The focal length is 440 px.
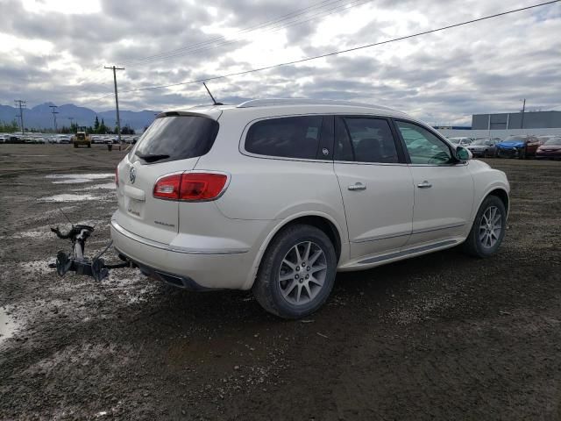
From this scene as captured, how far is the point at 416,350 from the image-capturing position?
3230mm

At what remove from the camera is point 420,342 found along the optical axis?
3.34m

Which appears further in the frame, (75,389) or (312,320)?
(312,320)

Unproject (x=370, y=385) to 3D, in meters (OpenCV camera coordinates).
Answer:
(0.57, 1.11, 2.81)

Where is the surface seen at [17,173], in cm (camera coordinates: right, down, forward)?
(-1006, -143, 1689)

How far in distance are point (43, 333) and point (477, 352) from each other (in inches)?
130

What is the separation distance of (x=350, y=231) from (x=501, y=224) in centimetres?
285

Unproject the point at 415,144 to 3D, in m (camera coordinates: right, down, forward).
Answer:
(1.44, -0.71, 4.70)

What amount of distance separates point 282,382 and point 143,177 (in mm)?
1899

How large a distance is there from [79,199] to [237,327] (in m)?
7.95

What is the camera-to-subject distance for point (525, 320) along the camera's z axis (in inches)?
146

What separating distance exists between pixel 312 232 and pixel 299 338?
0.84 metres

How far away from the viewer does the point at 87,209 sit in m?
8.83

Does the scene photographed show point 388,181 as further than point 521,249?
No

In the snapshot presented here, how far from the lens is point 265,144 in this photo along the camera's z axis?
3.53m

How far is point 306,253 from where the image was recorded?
3.68 meters

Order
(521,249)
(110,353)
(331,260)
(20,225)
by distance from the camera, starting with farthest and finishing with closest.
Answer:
(20,225)
(521,249)
(331,260)
(110,353)

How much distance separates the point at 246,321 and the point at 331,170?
4.81 ft

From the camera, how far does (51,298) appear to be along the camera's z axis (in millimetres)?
4180

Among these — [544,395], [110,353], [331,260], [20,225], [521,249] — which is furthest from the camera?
[20,225]

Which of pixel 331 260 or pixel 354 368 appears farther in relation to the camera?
pixel 331 260

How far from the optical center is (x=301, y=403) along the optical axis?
2.64m

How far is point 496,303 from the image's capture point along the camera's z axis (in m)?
4.05
